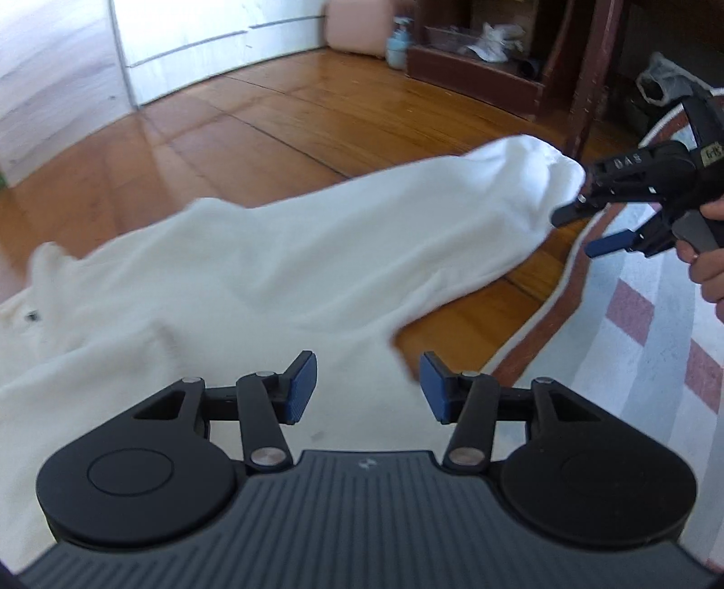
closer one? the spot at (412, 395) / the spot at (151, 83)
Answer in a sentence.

Between the spot at (412, 395) and the spot at (151, 83), the lens is nearest to the spot at (412, 395).

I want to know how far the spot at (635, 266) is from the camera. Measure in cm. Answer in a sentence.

Looking through the camera, the spot at (635, 266) is about 29.5 centimeters away.

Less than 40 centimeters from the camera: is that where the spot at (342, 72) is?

No

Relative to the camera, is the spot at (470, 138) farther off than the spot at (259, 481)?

Yes

